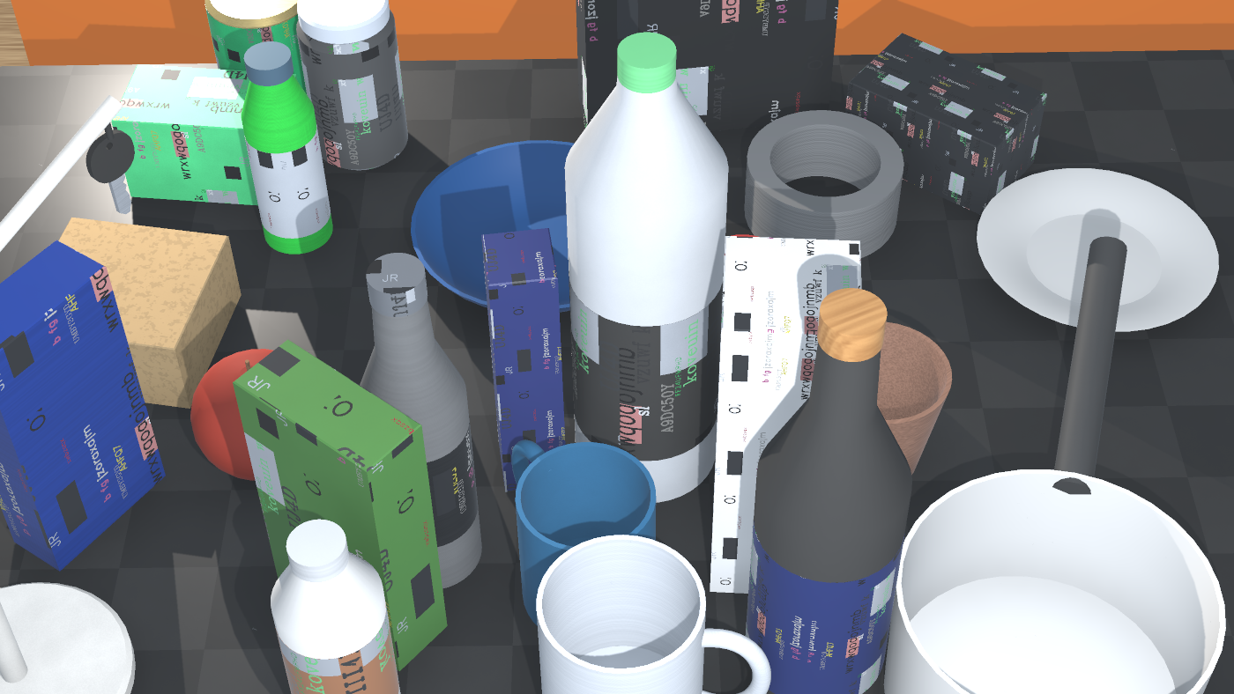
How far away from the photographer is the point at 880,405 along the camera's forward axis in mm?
1189

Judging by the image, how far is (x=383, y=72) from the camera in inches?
51.79

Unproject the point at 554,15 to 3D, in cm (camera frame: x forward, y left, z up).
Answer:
(170.8, 5.6, 29.9)

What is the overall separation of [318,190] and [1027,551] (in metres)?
0.529

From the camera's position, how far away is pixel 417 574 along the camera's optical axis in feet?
3.405

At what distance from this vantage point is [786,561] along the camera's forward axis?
3.056ft

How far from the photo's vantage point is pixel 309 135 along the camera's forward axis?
1.252 metres

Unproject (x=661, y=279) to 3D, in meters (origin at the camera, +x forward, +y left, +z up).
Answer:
(1.020, -0.024, 0.036)

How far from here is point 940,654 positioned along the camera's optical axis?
42.31 inches

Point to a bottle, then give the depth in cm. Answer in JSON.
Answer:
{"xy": [332, 616], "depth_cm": 96.2}

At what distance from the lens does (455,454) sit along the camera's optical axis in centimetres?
104.1

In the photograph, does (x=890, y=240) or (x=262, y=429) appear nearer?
(x=262, y=429)

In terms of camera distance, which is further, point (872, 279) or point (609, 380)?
point (872, 279)

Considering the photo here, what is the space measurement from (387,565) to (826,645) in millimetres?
235

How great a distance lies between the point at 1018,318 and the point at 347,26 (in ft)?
1.609

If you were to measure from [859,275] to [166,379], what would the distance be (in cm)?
46.8

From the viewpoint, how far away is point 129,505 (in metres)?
1.156

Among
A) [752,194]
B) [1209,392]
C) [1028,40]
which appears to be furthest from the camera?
[1028,40]
